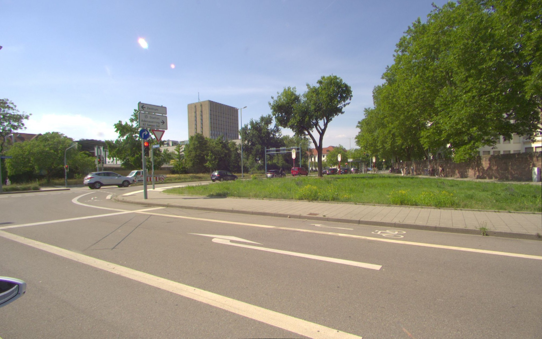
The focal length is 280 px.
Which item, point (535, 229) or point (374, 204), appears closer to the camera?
point (535, 229)

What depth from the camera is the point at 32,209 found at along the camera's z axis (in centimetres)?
1257

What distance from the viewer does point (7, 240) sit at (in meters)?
6.50

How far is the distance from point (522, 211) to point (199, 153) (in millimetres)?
68494

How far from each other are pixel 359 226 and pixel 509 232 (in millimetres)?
3456

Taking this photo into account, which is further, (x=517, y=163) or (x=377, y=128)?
(x=377, y=128)

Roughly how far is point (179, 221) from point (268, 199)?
5.40 metres

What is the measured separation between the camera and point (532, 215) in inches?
328

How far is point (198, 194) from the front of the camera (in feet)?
53.9

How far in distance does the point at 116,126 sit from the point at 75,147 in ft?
38.4

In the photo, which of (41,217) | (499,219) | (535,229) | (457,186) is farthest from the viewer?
(457,186)

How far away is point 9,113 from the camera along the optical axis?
194 ft

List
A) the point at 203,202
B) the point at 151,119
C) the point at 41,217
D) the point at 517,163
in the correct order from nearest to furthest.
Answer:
the point at 41,217, the point at 203,202, the point at 151,119, the point at 517,163

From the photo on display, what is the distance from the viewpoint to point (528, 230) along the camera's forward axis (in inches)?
263

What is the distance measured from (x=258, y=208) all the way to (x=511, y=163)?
85.5 feet

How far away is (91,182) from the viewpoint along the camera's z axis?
27124 millimetres

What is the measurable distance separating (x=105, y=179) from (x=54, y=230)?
75.7 ft

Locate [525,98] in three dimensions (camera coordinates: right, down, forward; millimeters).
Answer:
(19091, -5523, 20788)

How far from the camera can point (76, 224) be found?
864 cm

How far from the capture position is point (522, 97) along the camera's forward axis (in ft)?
69.5

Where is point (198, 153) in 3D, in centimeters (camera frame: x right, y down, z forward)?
(-1886, -516, 7118)

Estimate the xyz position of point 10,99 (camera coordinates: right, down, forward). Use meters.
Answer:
(-54.37, -15.17, 57.84)

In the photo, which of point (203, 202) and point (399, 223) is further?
point (203, 202)
